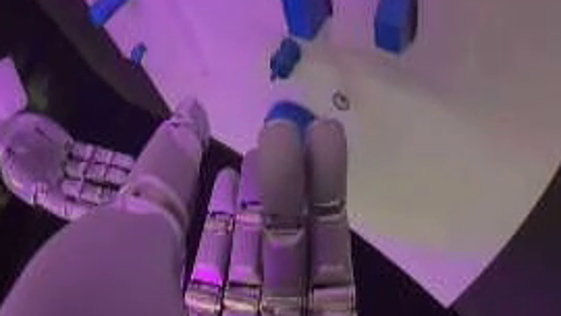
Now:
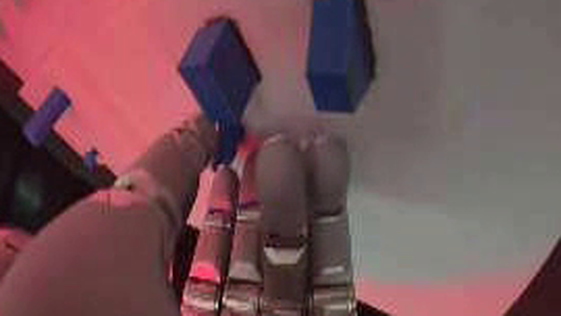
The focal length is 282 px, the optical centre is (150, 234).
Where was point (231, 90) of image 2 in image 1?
[313, 16]
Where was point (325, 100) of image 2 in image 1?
[382, 40]
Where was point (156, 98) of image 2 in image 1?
[229, 7]
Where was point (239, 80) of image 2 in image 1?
[318, 10]
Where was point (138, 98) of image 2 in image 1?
[210, 3]
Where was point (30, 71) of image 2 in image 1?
out of view
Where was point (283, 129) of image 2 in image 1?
[337, 59]
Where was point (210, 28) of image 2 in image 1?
out of view
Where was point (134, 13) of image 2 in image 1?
out of view
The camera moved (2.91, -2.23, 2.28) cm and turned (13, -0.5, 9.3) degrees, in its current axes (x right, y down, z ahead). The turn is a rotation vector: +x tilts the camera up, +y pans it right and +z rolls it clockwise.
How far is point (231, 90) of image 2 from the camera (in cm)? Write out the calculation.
In image 1: (313, 16)
Lens distortion: too large to triangulate
Estimated depth ~ 7.5 cm
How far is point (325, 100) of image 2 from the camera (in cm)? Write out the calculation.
In image 1: (382, 40)
Lens distortion: too large to triangulate
Estimated depth ~ 5.0 cm
